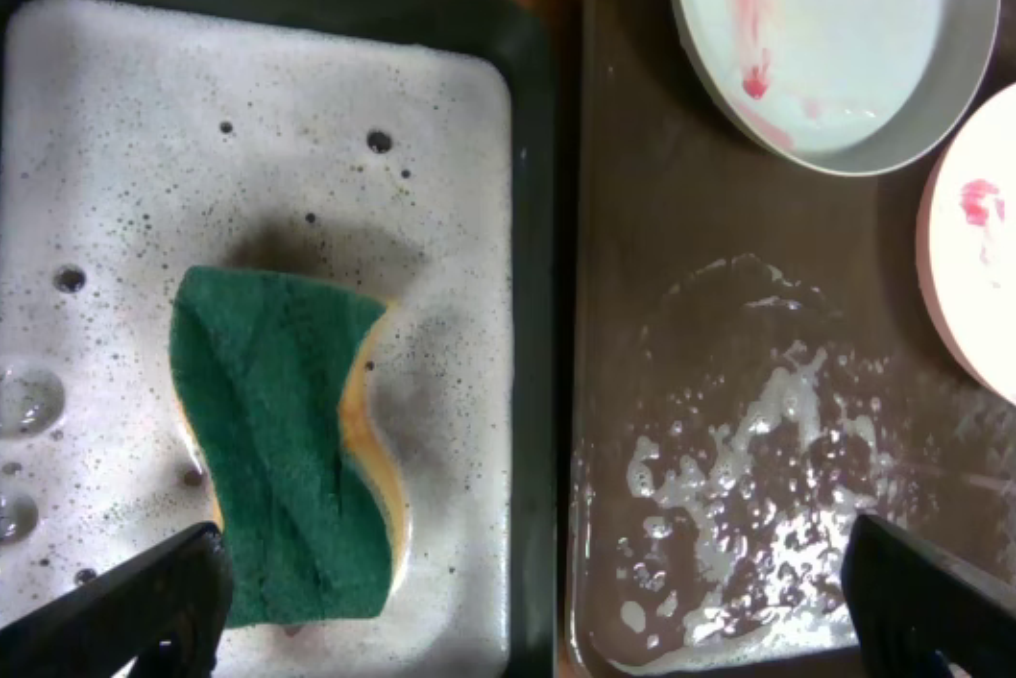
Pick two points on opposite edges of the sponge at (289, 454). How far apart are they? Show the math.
Actual size ~ 11.6 cm
Edge pixels: (278, 274), (300, 623)
Size in pixels = sqrt((300 - 278)**2 + (623 - 274)**2) = 350 px
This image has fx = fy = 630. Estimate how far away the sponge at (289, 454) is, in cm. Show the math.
Depth = focal length * actual size / size in pixels = 630 * 11.6 / 350 = 20.9 cm
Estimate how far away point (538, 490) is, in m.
0.256
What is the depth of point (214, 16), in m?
0.221
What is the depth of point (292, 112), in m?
0.236
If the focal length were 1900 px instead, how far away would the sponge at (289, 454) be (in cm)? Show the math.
Depth = focal length * actual size / size in pixels = 1900 * 11.6 / 350 = 63.0 cm
